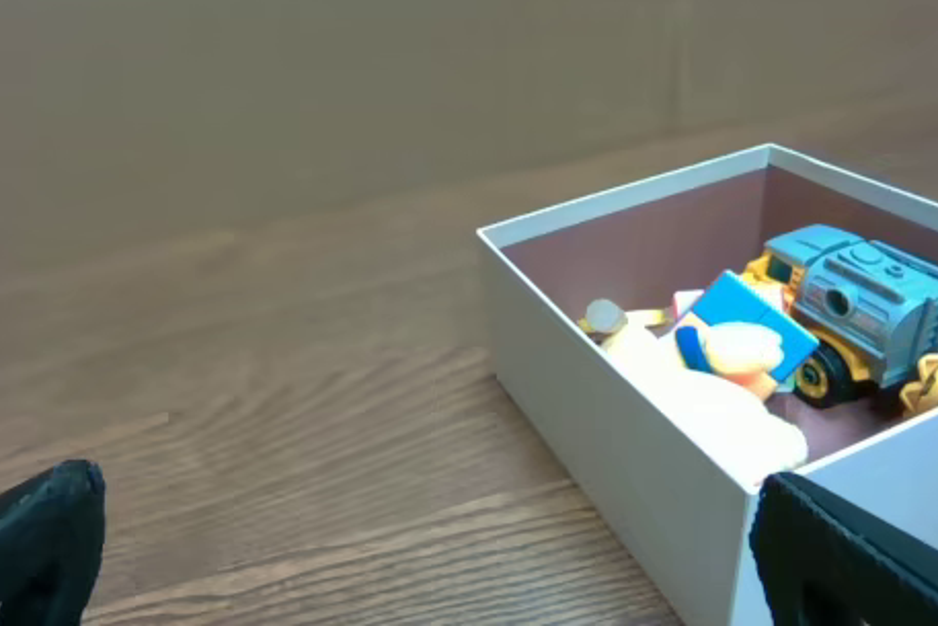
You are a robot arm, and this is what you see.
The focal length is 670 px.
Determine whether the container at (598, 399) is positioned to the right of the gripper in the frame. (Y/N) Y
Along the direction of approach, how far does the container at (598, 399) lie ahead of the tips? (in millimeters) about 132 millimeters
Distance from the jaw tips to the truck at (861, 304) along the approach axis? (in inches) about 7.1 inches
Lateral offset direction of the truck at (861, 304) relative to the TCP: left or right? right
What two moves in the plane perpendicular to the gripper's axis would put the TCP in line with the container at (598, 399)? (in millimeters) right by 62 millimeters and down by 87 millimeters
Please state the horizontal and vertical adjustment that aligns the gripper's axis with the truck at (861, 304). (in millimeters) right by 185 millimeters and down by 73 millimeters
